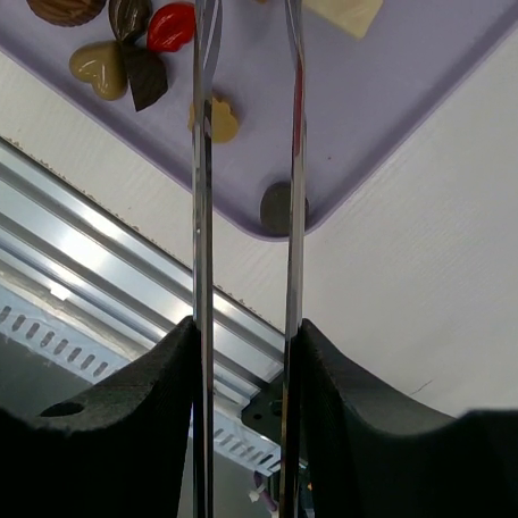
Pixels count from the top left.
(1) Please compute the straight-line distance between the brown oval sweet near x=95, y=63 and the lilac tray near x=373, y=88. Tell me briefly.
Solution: Roughly 14.1 centimetres in a straight line.
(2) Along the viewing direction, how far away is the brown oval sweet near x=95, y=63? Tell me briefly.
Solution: Depth: 21.8 centimetres.
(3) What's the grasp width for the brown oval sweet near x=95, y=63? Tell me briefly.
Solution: Roughly 2.4 centimetres.
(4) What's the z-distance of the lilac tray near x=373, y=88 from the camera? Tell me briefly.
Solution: It's 23.0 centimetres away.
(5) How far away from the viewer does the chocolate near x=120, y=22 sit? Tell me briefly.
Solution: Roughly 20.8 centimetres from the viewpoint.
